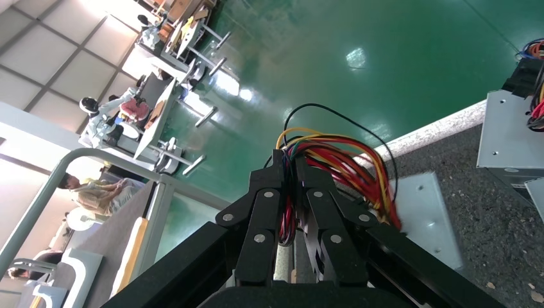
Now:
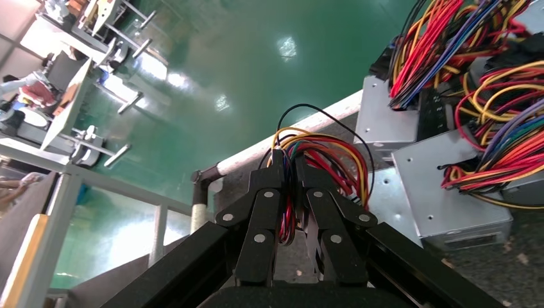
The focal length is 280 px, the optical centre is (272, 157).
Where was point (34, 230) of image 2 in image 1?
[137, 232]
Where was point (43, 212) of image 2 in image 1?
[144, 217]
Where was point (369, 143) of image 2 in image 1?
[497, 168]
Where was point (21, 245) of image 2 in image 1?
[126, 244]
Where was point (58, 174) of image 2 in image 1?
[155, 183]
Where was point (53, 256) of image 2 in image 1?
[151, 257]
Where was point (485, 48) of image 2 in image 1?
out of view
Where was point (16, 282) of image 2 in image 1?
[124, 276]
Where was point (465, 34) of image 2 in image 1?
out of view
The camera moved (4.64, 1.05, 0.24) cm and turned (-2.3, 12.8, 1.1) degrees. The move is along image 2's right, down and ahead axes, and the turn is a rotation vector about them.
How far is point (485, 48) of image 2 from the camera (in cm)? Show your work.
Same point in image 1: out of view, so can't triangulate
Estimated depth: about 22.8 cm
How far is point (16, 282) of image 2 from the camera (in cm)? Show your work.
Same point in image 1: (124, 276)
Lens distortion: small
With the camera's turn undone = (124, 276) rotated by (2.3, -12.8, -1.1) degrees = (38, 285)
Parallax in x = 38 - 16 = 22 px
Pixels from centre = 38 - 272 = -234 px
Depth = (focal length * move right - pixels from centre * move ahead) / parallax = (280 * 4.64 - (-234) * 0.24) / 22 = (1299.2 - (-56.16)) / 22 = 1355.36 / 22 = 61.6 cm
